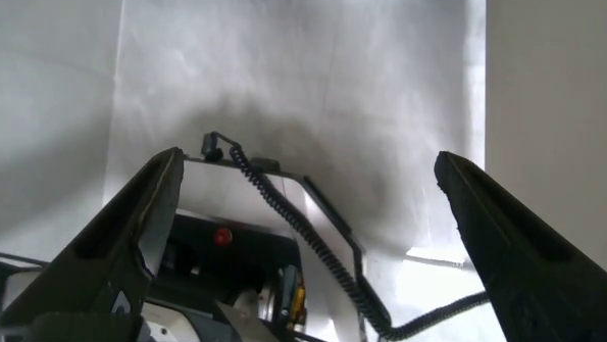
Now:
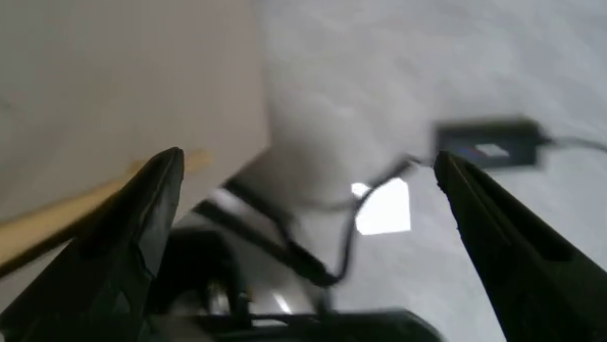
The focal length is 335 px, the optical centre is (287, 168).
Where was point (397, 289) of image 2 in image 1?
out of view
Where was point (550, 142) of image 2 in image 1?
out of view
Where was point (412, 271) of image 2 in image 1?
out of view
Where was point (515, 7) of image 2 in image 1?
out of view
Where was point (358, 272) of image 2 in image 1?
out of view
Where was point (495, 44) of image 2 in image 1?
out of view
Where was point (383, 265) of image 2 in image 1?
out of view
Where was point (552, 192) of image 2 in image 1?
out of view
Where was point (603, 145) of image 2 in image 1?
out of view
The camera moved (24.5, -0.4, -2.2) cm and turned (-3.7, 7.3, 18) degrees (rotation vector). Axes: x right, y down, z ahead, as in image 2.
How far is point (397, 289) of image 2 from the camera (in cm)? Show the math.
In image 1: out of view, so can't triangulate
Depth ~ 85.6 cm
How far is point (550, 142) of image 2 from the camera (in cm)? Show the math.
In image 1: out of view, so can't triangulate
Depth ~ 73.8 cm
